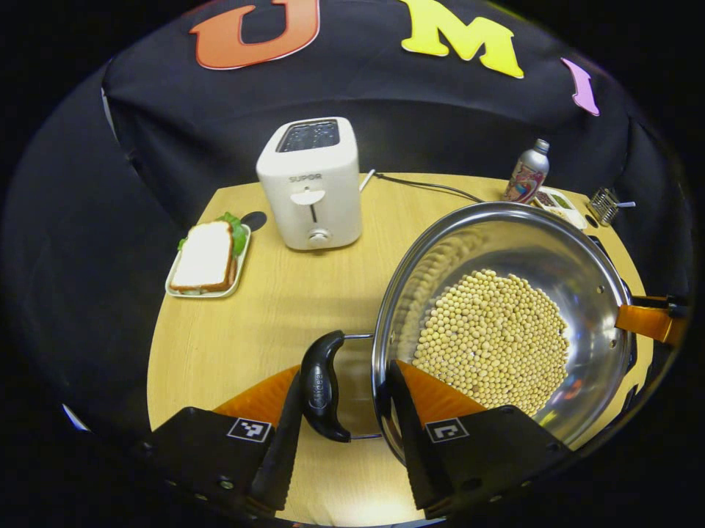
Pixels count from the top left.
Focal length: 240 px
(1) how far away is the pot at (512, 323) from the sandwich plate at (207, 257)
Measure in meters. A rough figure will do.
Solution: around 0.39 meters
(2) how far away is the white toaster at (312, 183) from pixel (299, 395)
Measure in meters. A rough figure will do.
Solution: around 0.23 meters
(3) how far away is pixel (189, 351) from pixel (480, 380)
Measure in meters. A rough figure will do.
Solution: around 0.34 meters
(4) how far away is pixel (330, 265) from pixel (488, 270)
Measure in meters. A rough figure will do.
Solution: around 0.21 meters
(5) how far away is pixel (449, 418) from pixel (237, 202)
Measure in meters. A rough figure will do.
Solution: around 0.52 meters
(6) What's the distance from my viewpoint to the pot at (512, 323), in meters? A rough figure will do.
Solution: around 0.18 meters
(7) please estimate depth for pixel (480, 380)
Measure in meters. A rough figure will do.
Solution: around 0.15 meters
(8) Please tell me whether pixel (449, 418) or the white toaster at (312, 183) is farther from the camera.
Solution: the white toaster at (312, 183)
